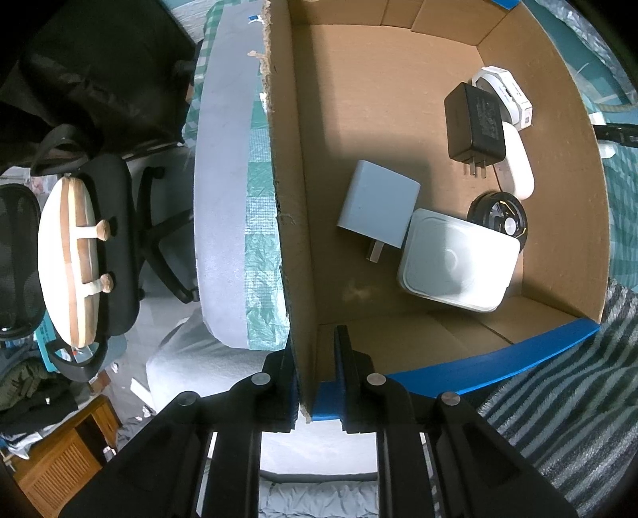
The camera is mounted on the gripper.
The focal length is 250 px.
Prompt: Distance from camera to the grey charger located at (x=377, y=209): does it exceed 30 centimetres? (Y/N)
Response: N

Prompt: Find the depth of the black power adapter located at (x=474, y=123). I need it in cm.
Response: 13.0 centimetres.

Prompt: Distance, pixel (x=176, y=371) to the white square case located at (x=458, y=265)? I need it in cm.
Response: That's roughly 63.7 centimetres.

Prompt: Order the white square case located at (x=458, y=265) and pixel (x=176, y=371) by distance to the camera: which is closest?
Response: The white square case located at (x=458, y=265), it seems.

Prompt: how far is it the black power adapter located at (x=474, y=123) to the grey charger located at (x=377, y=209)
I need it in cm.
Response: It's about 10.7 centimetres.

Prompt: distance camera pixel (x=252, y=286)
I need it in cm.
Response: It's 18.9 centimetres away.

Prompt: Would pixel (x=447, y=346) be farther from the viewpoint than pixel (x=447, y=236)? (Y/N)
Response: N

